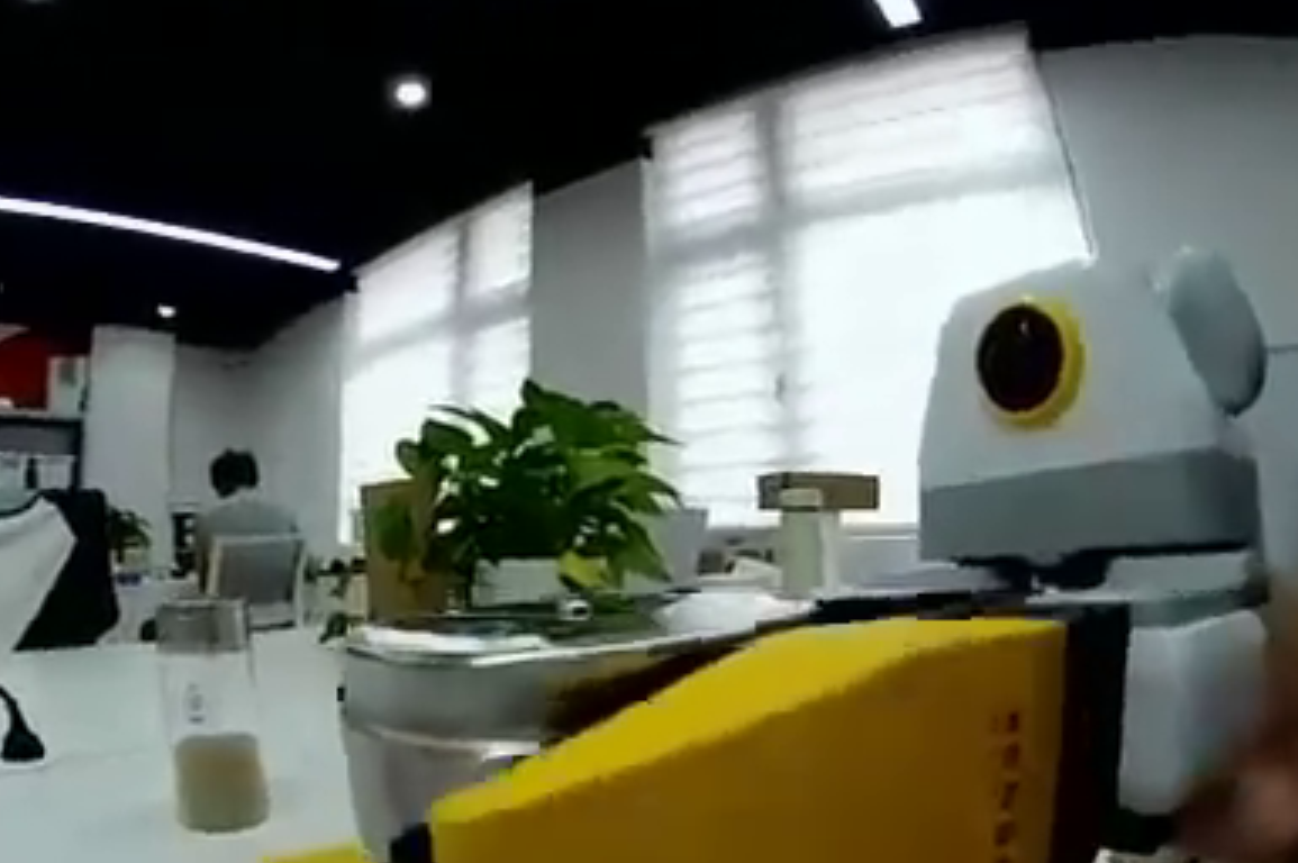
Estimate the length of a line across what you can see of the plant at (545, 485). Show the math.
True span ≈ 35.9 cm
Edge pixels: (419, 485), (669, 485)
Span in the image = 669 - 419 = 250 px
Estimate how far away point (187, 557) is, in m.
2.717
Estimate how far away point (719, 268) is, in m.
2.591
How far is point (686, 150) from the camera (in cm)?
266.6
